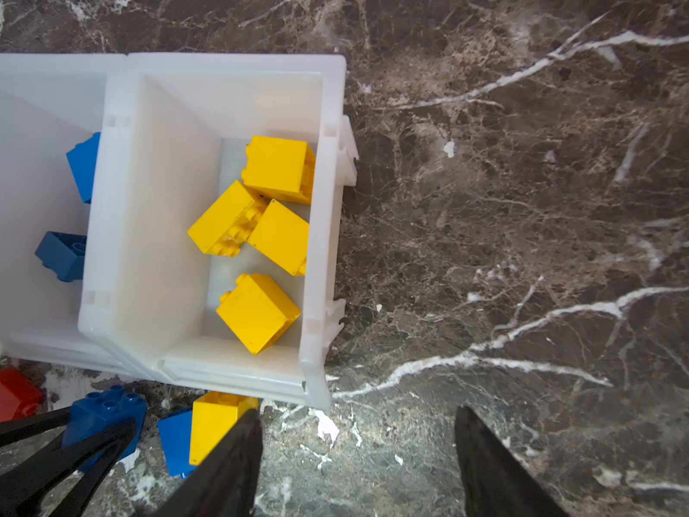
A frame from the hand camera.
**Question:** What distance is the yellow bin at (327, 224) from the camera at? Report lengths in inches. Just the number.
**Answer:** 5.5

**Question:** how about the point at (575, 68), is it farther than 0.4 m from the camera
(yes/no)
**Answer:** no

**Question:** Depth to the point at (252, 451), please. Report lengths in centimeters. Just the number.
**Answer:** 8.7

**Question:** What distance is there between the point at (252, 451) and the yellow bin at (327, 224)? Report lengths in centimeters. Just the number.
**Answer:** 8.8

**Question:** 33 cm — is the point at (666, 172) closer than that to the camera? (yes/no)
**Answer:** yes

